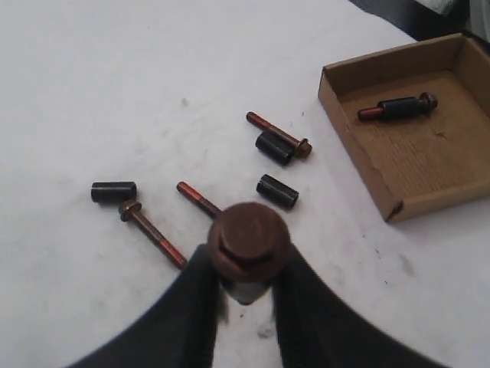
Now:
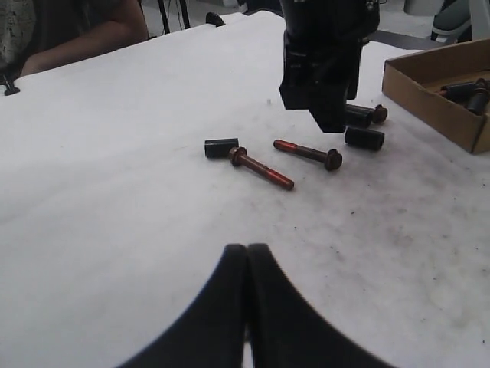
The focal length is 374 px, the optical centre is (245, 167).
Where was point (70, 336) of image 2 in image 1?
out of view
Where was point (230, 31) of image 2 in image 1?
out of view
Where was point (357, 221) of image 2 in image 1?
[244, 326]
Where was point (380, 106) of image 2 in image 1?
[305, 140]
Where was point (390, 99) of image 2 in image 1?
[324, 112]
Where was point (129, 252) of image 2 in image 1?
out of view
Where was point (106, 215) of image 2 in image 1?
out of view
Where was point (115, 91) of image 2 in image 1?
out of view
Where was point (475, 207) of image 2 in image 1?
[367, 313]
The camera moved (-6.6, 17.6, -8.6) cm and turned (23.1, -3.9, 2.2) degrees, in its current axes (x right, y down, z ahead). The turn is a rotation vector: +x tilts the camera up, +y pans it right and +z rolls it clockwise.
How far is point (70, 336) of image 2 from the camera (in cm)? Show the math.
Same point in image 1: out of view, so can't triangulate
Estimated depth ≈ 24.0 cm
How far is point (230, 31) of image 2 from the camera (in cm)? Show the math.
Same point in image 1: out of view, so can't triangulate
Estimated depth ≈ 74.7 cm
